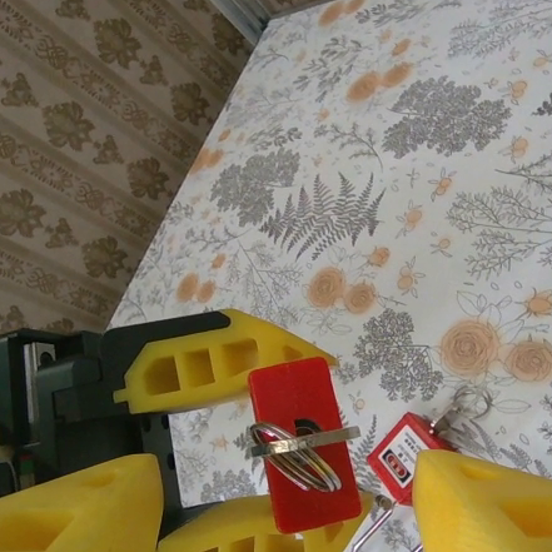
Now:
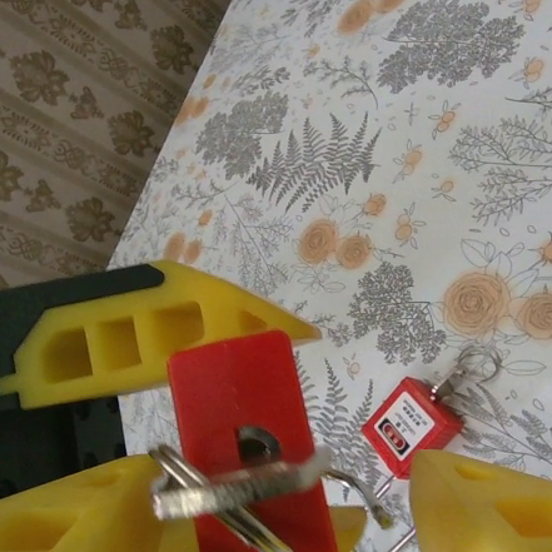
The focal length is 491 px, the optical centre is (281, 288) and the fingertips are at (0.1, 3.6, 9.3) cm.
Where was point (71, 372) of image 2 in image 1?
[165, 388]
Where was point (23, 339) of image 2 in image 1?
[131, 364]
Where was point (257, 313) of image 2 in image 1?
[296, 347]
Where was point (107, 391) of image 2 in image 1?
[189, 402]
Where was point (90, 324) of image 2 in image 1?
[178, 354]
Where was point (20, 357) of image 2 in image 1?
[129, 376]
